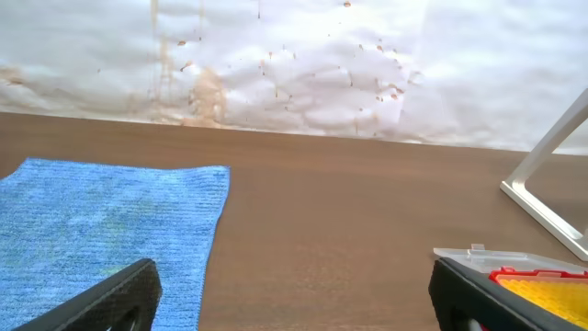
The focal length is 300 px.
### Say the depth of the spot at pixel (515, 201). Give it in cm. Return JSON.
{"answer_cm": 46.9}

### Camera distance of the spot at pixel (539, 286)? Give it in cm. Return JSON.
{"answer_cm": 24.8}

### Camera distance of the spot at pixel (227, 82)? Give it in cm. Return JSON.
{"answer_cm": 57.1}

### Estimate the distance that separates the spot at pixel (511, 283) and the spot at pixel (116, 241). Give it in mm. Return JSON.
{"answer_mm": 378}

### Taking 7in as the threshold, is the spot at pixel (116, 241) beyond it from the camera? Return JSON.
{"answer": true}

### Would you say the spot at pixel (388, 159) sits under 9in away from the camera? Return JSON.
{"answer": false}

